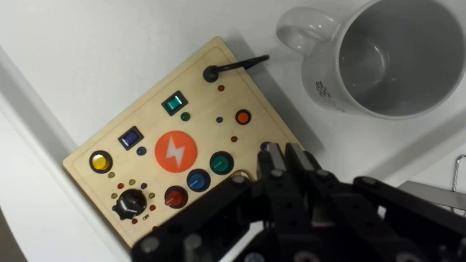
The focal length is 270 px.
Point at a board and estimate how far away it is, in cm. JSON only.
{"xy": [204, 134], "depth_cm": 25.0}
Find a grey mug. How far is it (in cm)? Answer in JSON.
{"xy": [393, 65], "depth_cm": 23.9}
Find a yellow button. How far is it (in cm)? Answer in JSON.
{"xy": [99, 162], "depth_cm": 25.6}
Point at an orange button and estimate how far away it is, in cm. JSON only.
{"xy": [243, 116], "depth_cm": 24.4}
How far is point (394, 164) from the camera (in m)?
0.255
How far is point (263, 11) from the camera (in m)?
0.259
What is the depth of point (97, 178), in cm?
26.1
